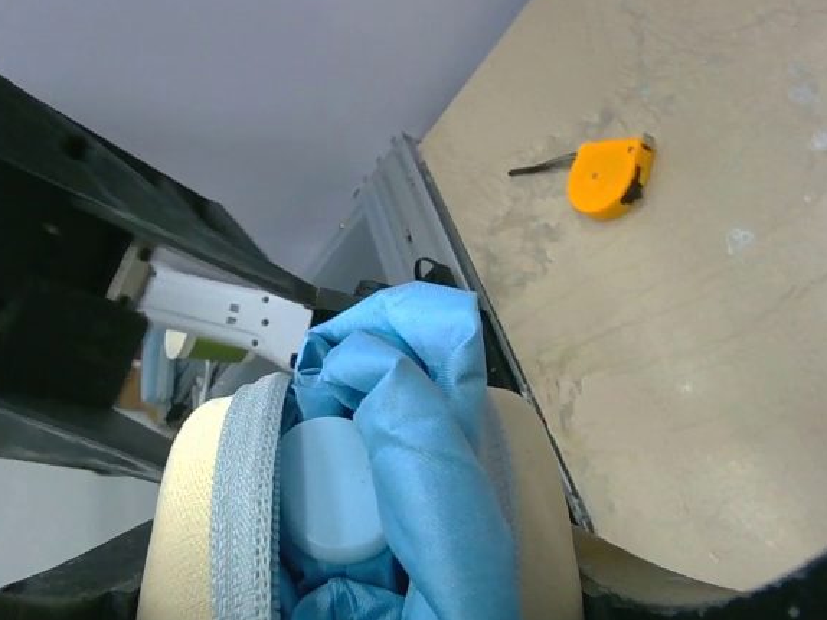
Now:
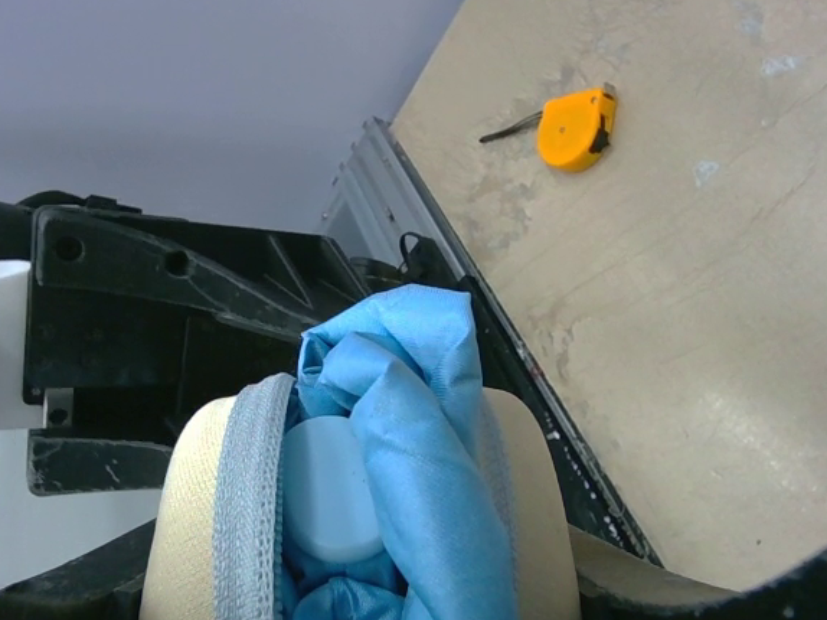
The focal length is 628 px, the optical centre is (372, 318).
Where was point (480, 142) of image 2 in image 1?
[508, 174]
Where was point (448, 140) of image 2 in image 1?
[476, 168]
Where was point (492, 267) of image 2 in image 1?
[505, 304]
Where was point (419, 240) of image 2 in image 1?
[435, 266]
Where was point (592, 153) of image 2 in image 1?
[623, 204]
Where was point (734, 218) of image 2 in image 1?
[763, 293]
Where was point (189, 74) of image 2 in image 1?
[221, 70]
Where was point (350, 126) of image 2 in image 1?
[377, 139]
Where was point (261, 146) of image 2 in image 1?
[286, 149]
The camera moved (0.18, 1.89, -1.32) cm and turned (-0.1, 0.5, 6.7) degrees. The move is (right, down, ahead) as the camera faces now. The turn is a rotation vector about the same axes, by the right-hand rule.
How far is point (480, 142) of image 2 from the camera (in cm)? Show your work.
Same point in image 1: (508, 174)
Lens distortion: small
With the camera's turn undone = (508, 174) rotated by (0.1, -0.5, -6.7) degrees = (485, 159)
Parallax in y = 159 - 142 = 17 px
Pixels from centre = 159 - 318 = -159 px
Depth = (focal length * move down - pixels from centre * move ahead) / parallax = (628 * 1.89 - (-159) * (-1.32)) / 17 = (1186.92 - 209.88) / 17 = 977.04 / 17 = 57.5 cm
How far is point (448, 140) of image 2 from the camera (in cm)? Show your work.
Same point in image 1: (476, 168)
Lens distortion: small
With the camera's turn undone = (476, 168) rotated by (0.1, -0.5, -6.7) degrees = (452, 156)
Parallax in y = 156 - 140 = 16 px
Pixels from centre = 156 - 318 = -162 px
Depth = (focal length * move down - pixels from centre * move ahead) / parallax = (628 * 1.89 - (-162) * (-1.32)) / 16 = (1186.92 - 213.84) / 16 = 973.08 / 16 = 60.8 cm
